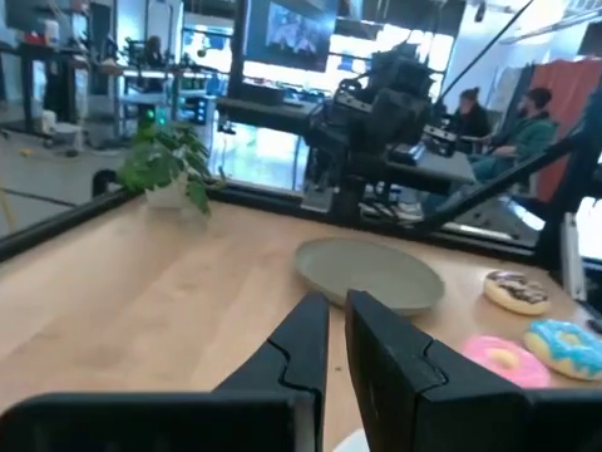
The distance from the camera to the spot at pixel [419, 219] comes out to 29 inches.
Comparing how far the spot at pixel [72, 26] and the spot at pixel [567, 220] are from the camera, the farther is the spot at pixel [72, 26].
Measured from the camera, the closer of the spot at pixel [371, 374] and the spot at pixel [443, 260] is the spot at pixel [371, 374].
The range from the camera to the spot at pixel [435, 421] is 2 inches.
